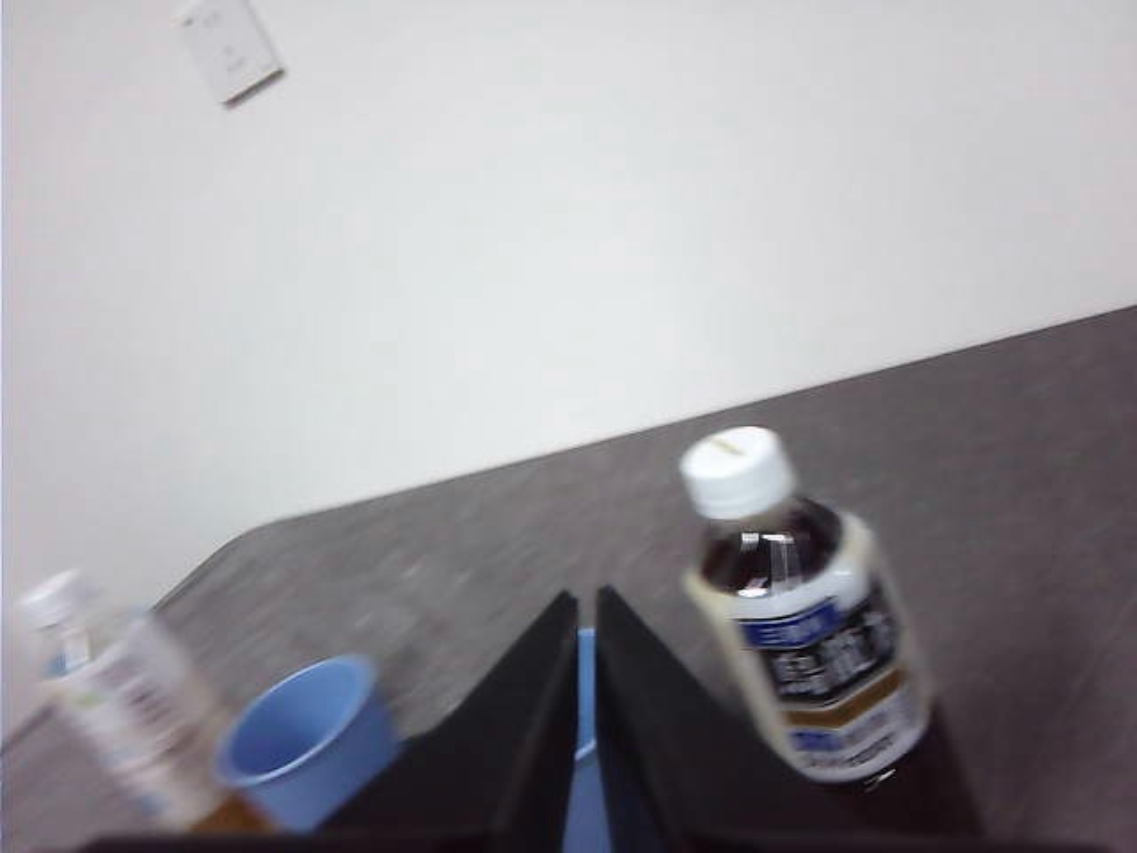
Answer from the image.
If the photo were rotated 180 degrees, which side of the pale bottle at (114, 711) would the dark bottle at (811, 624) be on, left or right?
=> left
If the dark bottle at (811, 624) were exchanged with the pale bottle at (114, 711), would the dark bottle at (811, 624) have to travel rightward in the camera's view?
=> no
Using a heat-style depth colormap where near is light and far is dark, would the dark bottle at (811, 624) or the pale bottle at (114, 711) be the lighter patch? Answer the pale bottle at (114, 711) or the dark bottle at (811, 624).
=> the dark bottle
